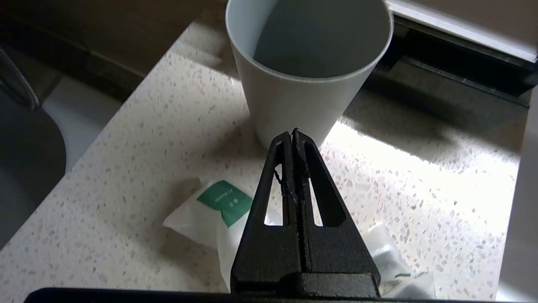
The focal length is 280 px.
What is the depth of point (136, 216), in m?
0.200
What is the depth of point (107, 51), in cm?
53.8
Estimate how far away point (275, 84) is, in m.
0.117
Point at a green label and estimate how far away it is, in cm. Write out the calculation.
Position in the image: (223, 198)
Edges: (210, 186), (242, 215)
Span in the image = √((242 - 210)² + (215 - 186)²) = 43 px
True span ≈ 2.7 cm
Distance = focal length · true span / span in the image = 280 · 2.7 / 43 = 17.6 cm
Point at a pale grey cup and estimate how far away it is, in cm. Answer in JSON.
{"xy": [311, 43], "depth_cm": 16.6}
